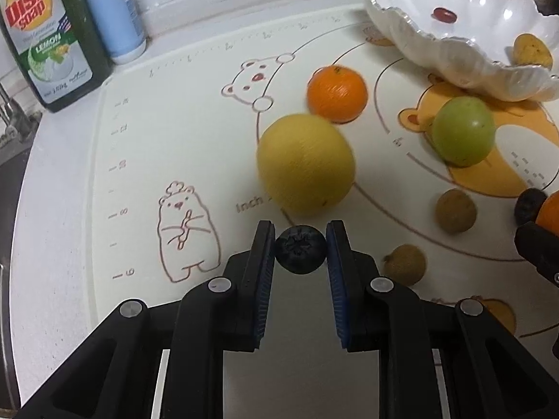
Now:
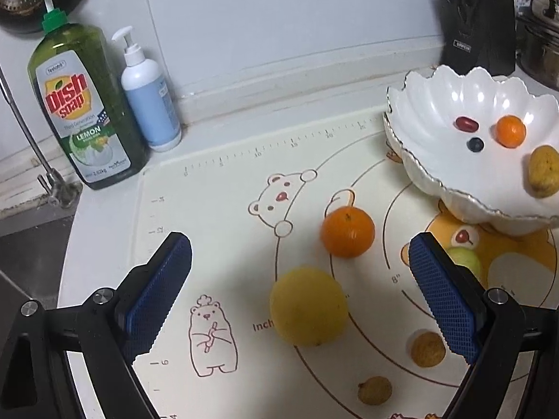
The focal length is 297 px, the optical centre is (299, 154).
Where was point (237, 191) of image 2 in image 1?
[208, 79]
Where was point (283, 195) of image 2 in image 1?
[259, 76]
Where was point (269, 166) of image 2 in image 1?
[241, 55]
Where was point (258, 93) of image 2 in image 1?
[226, 0]
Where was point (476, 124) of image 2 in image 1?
[454, 15]
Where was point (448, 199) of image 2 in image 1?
[443, 54]
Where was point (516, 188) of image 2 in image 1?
hidden
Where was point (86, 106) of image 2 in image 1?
[47, 12]
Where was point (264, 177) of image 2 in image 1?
[237, 63]
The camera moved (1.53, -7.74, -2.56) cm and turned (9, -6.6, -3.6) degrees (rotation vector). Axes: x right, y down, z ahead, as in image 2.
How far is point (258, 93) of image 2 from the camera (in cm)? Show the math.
Match in image 1: (226, 0)
Lens distortion: too large to triangulate
Depth by eye ~ 47.0 cm
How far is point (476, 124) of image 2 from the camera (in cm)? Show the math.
Match in image 1: (454, 15)
Lens distortion: too large to triangulate
Depth by eye ~ 34.8 cm
